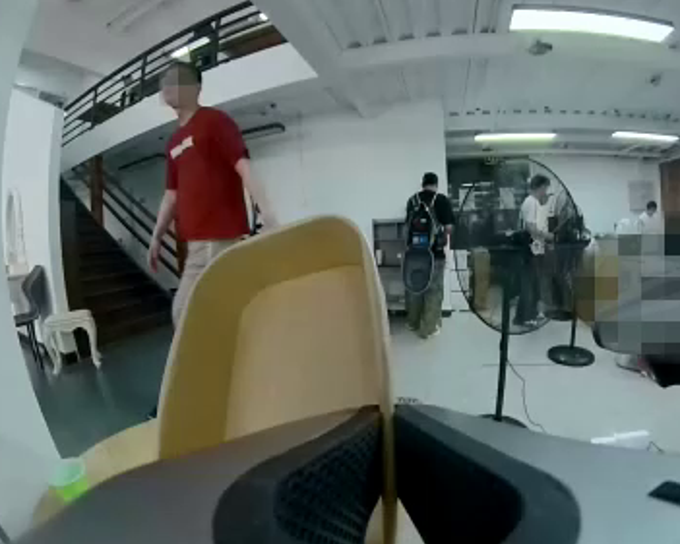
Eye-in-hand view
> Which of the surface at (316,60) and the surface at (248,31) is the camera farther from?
The surface at (248,31) is the farther one.
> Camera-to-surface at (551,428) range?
Close to 1.30 metres.
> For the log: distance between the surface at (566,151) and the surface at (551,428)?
Roughly 4.71 metres.
